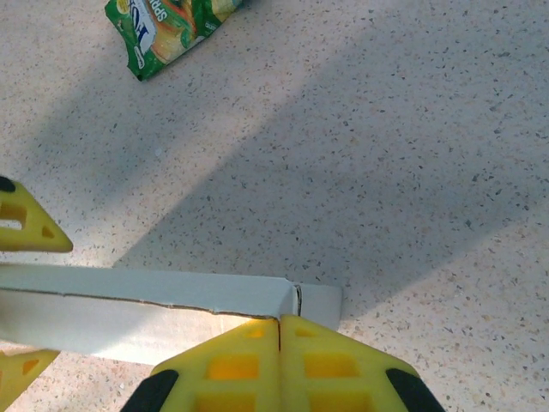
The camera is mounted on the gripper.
Q1. How far should the hand move laterally to line up with the snack packet at (168, 26)?
[A] left: 10.2 centimetres [B] right: 10.2 centimetres
A1. A

Q2. Check the distance from my fingertips to the box at (129, 310).
[A] 5.1 centimetres [B] 3.0 centimetres [C] 1.0 centimetres [D] 1.8 centimetres
A2. A

Q3. The snack packet at (168, 26): does the gripper go up or down in its camera picture to point straight at it?
[A] down [B] up
A3. B

Q4. Project the fingertip-to-snack packet at (168, 26) vector onto the approach axis: how long is it?
[A] 28.2 centimetres [B] 17.1 centimetres
A4. A

